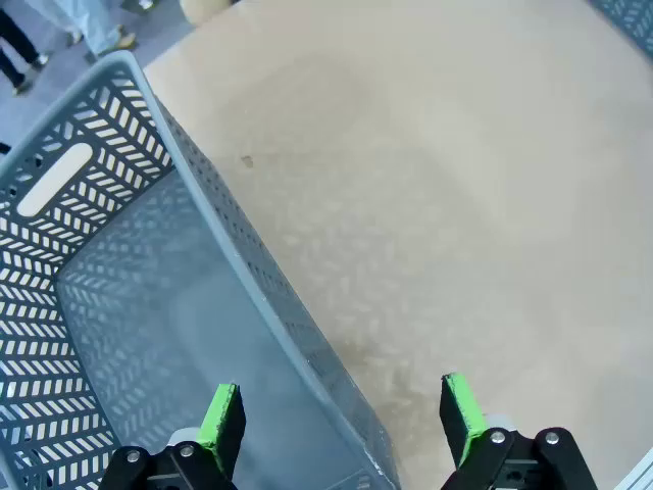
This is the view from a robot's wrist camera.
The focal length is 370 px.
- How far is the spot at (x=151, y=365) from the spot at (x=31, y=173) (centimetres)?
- Close to 17.2 centimetres.
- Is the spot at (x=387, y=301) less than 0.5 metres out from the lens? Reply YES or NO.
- YES
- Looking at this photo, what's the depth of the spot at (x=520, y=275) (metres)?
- That's 0.229 metres.
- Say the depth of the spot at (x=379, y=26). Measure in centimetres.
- It's 29.2 centimetres away.
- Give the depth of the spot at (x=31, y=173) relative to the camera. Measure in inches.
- Around 7.8 inches.
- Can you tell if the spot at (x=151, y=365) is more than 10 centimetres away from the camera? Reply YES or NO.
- YES
